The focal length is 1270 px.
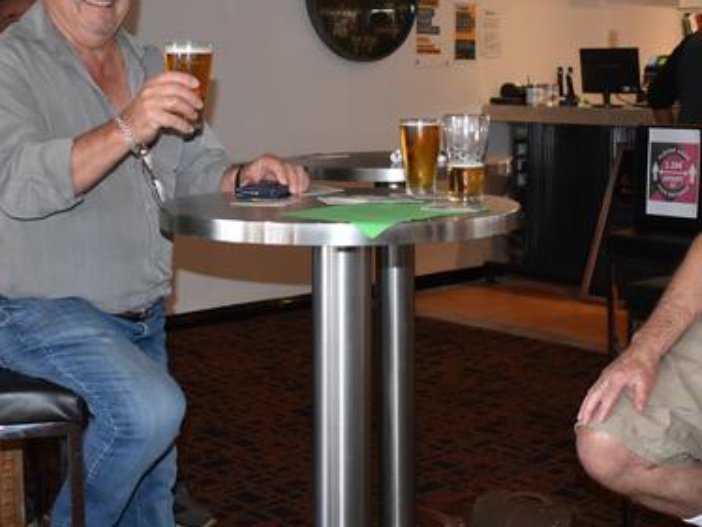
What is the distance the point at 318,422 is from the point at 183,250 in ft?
13.1

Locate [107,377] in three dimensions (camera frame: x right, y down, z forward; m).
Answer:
(-0.44, 0.21, 2.33)

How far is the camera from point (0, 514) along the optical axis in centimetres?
299

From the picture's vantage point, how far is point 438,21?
7.23 meters

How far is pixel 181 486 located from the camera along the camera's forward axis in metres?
3.54

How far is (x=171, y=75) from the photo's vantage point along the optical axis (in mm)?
2169

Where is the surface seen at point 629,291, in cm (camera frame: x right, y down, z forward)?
(71, 7, 319)

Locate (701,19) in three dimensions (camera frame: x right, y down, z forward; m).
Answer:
(2.46, -1.72, 8.78)

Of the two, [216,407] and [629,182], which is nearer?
[216,407]

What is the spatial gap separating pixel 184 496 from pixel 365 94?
148 inches

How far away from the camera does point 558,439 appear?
13.7ft

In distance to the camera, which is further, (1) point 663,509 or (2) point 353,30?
(2) point 353,30

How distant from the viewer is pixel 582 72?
7.41 m

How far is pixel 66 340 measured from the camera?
237 centimetres

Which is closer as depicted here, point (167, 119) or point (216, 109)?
point (167, 119)

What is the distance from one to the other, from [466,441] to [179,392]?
1.92 m

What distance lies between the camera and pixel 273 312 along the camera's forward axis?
6447 millimetres

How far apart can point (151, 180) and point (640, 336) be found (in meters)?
1.01

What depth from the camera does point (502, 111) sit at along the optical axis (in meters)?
7.24

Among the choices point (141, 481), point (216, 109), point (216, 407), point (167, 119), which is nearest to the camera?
point (167, 119)

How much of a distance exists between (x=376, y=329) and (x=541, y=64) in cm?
458

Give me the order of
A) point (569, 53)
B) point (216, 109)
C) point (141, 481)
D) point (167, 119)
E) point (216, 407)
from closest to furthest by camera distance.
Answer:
1. point (167, 119)
2. point (141, 481)
3. point (216, 407)
4. point (216, 109)
5. point (569, 53)

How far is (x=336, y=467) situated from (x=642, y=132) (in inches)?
96.8
